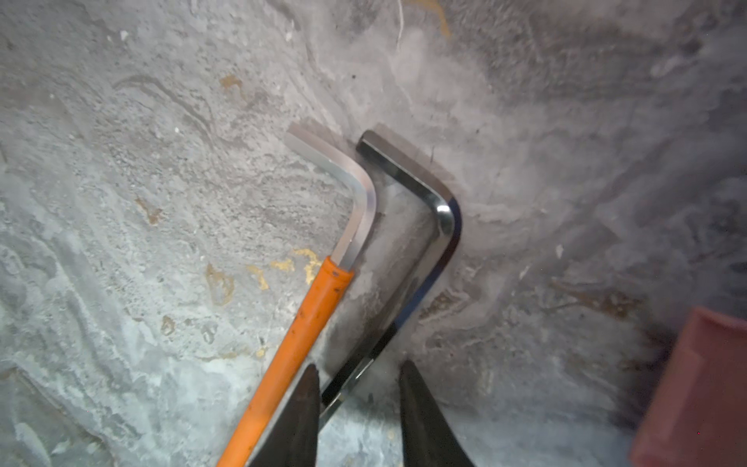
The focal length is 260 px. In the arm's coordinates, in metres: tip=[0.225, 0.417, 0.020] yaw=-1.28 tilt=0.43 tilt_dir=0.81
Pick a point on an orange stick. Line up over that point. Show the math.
Orange stick: at (330, 283)
Going straight down, the gripper lands at: (356, 367)
Offset right in the image ≈ -0.008 m
Offset up in the image ≈ 0.034 m
Image right, in the arm's axes = (cos(yaw), sin(yaw)) = (cos(-1.28), sin(-1.28)) = (0.287, -0.958)
Image up, in the arm's axes = (-sin(yaw), cos(yaw)) = (0.958, 0.287)
Move = offset right × image right + offset up × image up = -0.008 × (0.287, -0.958) + 0.034 × (0.958, 0.287) = (0.030, 0.017) m
Target = tip + move = (0.225, 0.417) + (0.030, 0.017) = (0.255, 0.434) m
Length of the move = √(0.030² + 0.017²) = 0.034 m
Lined up to begin with (within 0.02 m)? 0.034 ≥ 0.02, so no
